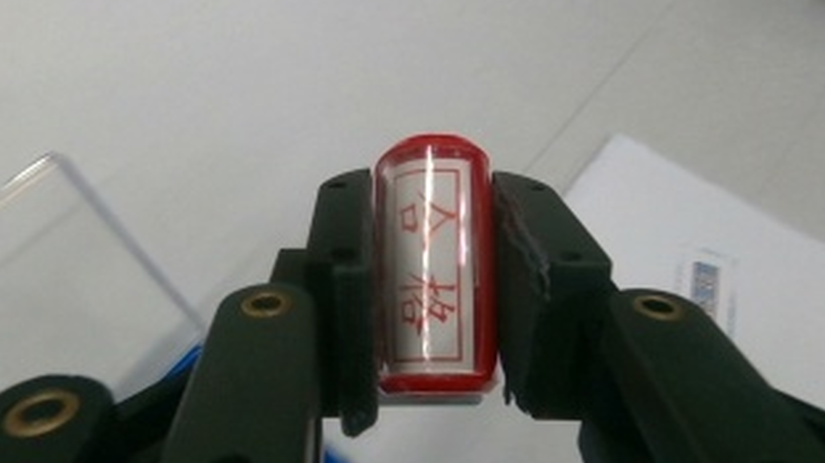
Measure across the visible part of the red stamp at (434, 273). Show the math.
Real size ≈ 4.7 cm
Edge pixels: (430, 135), (438, 394)
Size in the image = √((438 - 430)² + (394 - 135)²) = 259 px
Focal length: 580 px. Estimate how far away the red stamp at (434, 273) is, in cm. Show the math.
Depth = focal length × real size / size in the image = 580 × 4.7 / 259 = 10.5 cm
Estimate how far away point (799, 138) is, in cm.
28.2
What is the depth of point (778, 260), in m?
0.247
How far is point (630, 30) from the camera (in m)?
0.312
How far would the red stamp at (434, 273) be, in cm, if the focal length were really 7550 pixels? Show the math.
Depth = focal length × real size / size in the image = 7550 × 4.7 / 259 = 137.0 cm
